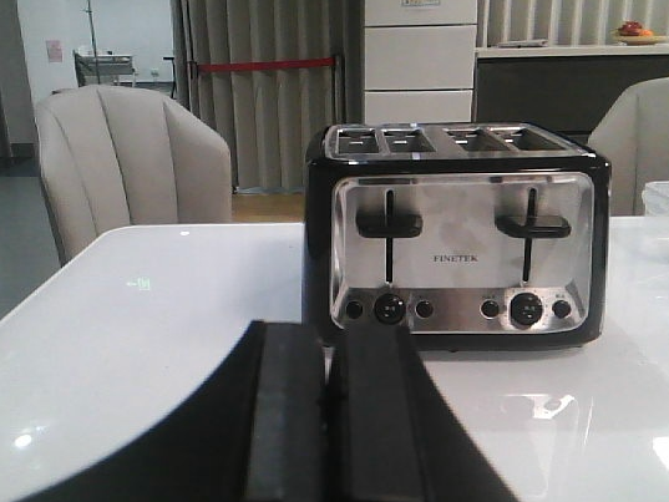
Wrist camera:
1. Find the depth of the point at <360, 358>. [centimetres]
~10.6cm
2. Along the camera's viewing axis, how much farther is the point at <609, 112> than the point at <313, 429>? [centimetres]
~157.7cm
3. quick q: the point at <460, 305> farther from cam than the point at <496, 439>?
yes
4. Camera-to-point at <508, 234> range? [centimetres]
~48.7cm
5. Does the gap between the lens and the point at <531, 181> exceed 60cm?
no
6. Estimate the real-world distance between the point at <531, 181> and the point at <460, 305>. [centimetres]
~11.8cm
